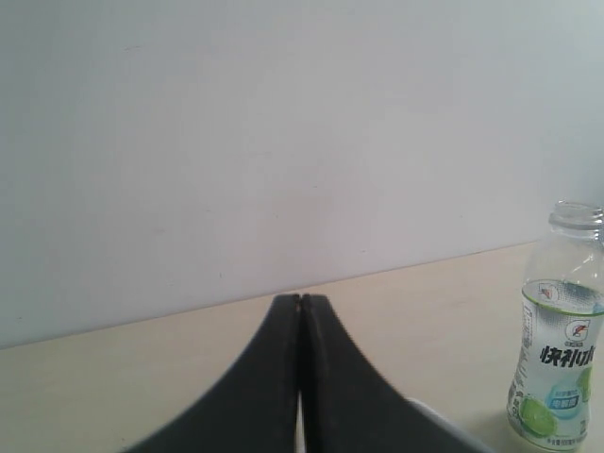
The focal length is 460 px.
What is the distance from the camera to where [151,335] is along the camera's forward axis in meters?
0.608

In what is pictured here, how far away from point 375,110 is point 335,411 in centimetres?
64.9

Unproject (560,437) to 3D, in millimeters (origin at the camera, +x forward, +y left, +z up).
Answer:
(436, -242, -216)

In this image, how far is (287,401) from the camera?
0.236ft

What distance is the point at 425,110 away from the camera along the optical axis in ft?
2.373

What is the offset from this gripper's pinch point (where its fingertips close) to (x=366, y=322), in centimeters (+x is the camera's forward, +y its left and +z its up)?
(53.9, -9.2, -13.3)

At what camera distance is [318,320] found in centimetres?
10.0

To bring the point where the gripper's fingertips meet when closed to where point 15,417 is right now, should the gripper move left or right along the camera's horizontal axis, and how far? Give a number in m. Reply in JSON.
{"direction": "left", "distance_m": 0.283}

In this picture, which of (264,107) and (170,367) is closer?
(170,367)

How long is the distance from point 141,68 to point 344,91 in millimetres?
272

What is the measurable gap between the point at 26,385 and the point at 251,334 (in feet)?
0.840

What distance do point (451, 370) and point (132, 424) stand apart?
35.9 centimetres

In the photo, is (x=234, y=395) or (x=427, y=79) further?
(x=427, y=79)

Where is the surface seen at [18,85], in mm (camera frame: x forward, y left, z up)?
(496, 297, 127)

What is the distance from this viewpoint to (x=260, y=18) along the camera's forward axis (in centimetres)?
57.7

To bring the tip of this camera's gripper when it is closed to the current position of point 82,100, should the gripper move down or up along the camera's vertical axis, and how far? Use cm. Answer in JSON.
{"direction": "up", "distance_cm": 15.0}

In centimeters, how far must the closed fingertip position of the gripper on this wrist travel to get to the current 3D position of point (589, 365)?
41.7

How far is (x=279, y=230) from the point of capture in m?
0.686

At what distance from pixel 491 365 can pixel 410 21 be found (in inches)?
18.56

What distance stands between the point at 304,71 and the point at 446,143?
0.937 ft

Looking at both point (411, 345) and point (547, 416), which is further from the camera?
point (411, 345)

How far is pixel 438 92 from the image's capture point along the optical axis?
72.3 cm

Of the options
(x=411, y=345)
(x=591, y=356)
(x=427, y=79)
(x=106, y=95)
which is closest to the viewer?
(x=591, y=356)

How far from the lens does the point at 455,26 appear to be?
696mm

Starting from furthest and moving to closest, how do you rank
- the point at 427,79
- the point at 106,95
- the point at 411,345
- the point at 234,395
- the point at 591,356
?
the point at 427,79 → the point at 411,345 → the point at 106,95 → the point at 591,356 → the point at 234,395

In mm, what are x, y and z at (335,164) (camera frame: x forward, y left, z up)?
(689, -53, 61)

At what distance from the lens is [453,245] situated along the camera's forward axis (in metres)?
0.853
